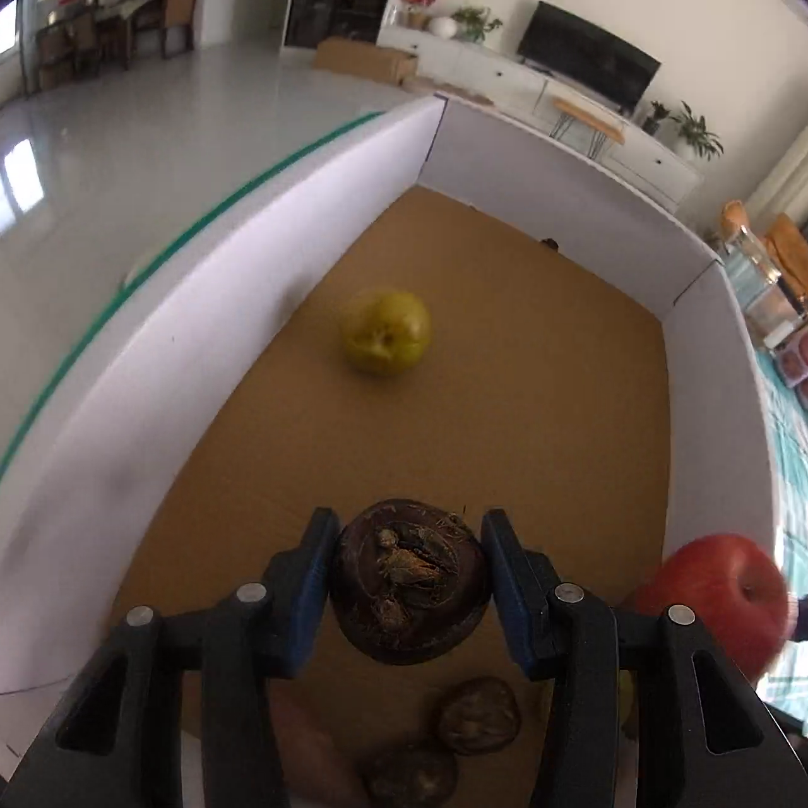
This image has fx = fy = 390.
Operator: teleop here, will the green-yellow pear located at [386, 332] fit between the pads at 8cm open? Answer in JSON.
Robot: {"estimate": true}
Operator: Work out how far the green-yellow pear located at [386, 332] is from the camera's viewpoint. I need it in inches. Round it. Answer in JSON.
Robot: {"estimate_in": 7}
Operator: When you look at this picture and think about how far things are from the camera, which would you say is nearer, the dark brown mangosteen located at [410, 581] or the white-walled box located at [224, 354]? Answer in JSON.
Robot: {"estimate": "dark brown mangosteen"}
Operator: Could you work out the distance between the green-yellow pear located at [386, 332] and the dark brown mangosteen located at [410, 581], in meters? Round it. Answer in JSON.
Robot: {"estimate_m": 0.13}
